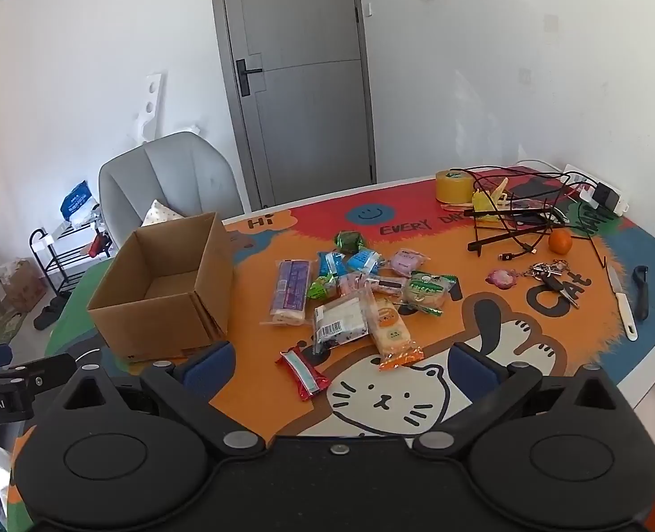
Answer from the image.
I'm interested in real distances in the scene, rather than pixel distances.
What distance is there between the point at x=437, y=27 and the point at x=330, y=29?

Approximately 89.2 cm.

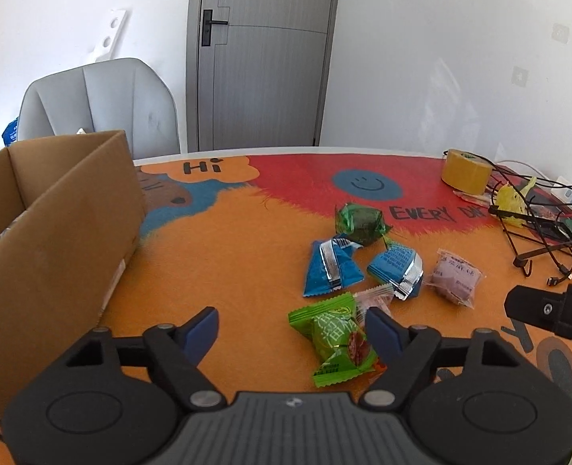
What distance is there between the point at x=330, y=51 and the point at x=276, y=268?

Approximately 180.7 cm.

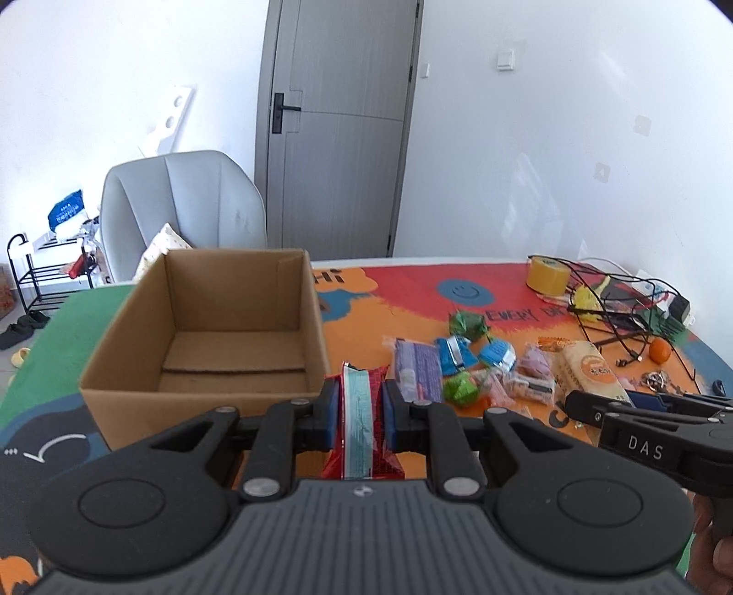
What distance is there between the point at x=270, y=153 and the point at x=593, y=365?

Approximately 181.7 cm.

